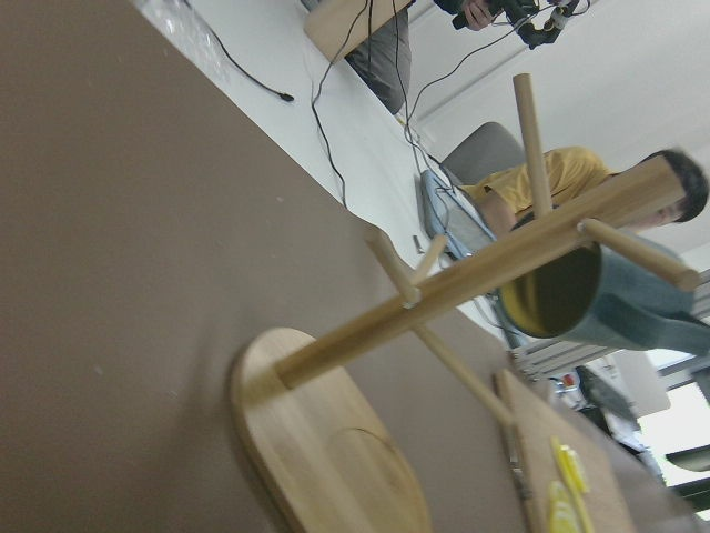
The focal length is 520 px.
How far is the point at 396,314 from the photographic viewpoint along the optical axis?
0.339m

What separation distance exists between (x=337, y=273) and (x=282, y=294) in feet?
0.331

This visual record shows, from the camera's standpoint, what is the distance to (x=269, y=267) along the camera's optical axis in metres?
0.443

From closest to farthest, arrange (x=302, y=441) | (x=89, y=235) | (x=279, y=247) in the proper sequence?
(x=89, y=235) → (x=302, y=441) → (x=279, y=247)

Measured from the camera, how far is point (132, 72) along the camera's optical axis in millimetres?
422

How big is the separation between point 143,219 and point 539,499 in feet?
1.743

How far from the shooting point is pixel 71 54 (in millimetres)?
376

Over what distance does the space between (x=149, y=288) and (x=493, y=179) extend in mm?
1418

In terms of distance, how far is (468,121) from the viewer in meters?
2.505

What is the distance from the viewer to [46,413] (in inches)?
9.84

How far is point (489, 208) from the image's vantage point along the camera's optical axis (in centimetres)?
147.4

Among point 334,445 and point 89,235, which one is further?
point 334,445

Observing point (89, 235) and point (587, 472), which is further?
point (587, 472)

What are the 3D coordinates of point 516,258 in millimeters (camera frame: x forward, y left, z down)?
(295, -92, -7)

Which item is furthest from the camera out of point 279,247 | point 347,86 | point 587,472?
point 347,86

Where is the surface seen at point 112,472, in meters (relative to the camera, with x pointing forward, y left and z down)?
(0.261, 0.123, 0.103)

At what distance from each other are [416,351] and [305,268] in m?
0.177

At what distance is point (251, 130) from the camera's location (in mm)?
530

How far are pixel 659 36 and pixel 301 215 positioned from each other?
2.341 meters

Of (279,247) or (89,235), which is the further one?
(279,247)

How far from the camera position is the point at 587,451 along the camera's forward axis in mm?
827

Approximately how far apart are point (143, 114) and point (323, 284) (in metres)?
0.213

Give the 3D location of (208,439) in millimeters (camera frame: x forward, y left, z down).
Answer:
(316, 90, 104)
